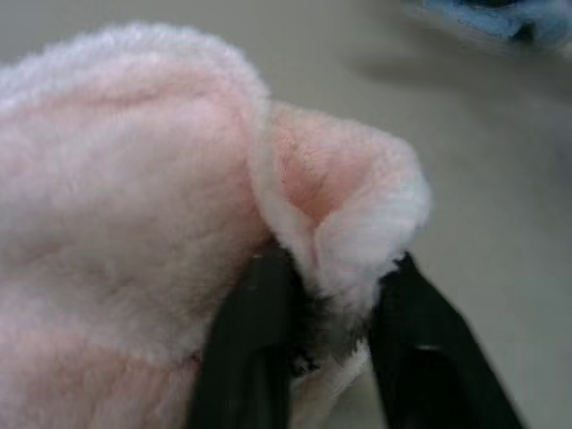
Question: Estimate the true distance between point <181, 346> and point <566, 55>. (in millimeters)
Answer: About 361 millimeters apart.

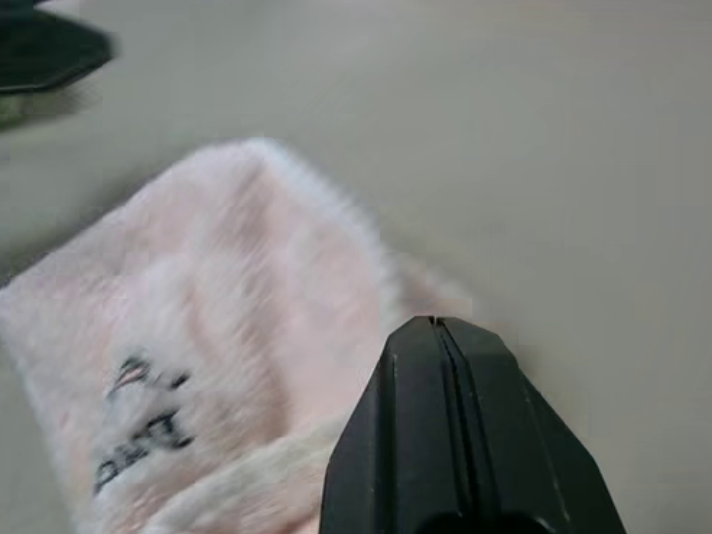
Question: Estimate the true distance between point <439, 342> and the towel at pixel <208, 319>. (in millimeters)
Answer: About 105 millimeters apart.

